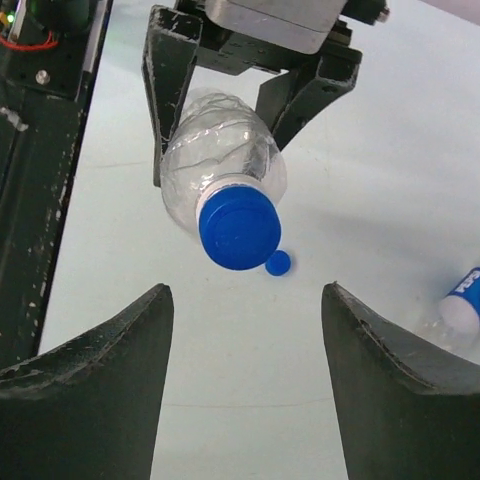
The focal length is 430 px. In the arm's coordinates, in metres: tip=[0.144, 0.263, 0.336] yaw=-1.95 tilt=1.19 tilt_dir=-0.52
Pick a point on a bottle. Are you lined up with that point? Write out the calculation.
Bottle: at (221, 169)
Where the gripper would land if lowered vertically: (140, 341)
Offset right in the image ≈ -0.002 m
Offset up in the image ≈ 0.057 m
Image right, in the arm's axes = (cos(yaw), sin(yaw)) = (cos(-1.95), sin(-1.95)) = (-0.370, -0.929)
Image up, in the arm's axes = (-sin(yaw), cos(yaw)) = (0.929, -0.370)
Move = offset right × image right + offset up × image up = -0.002 × (-0.370, -0.929) + 0.057 × (0.929, -0.370) = (0.054, -0.019) m
Goal = tip + move = (0.144, 0.263) + (0.054, -0.019) = (0.198, 0.244) m
Distance to move = √(0.054² + (-0.019)²) = 0.057 m
Lined up (within 0.02 m)? 0.057 ≥ 0.02, so no
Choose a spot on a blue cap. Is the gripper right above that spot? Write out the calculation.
Blue cap: at (239, 219)
Where the gripper would land if lowered vertically: (140, 341)
Offset right in the image ≈ -0.003 m
Offset up in the image ≈ 0.026 m
Image right, in the arm's axes = (cos(yaw), sin(yaw)) = (cos(-1.95), sin(-1.95)) = (-0.370, -0.929)
Image up, in the arm's axes = (-sin(yaw), cos(yaw)) = (0.929, -0.370)
Move = offset right × image right + offset up × image up = -0.003 × (-0.370, -0.929) + 0.026 × (0.929, -0.370) = (0.025, -0.007) m
Goal = tip + move = (0.144, 0.263) + (0.025, -0.007) = (0.169, 0.256) m
Distance to move = √(0.025² + (-0.007)²) = 0.026 m
Lined up (within 0.02 m)? 0.026 ≥ 0.02, so no
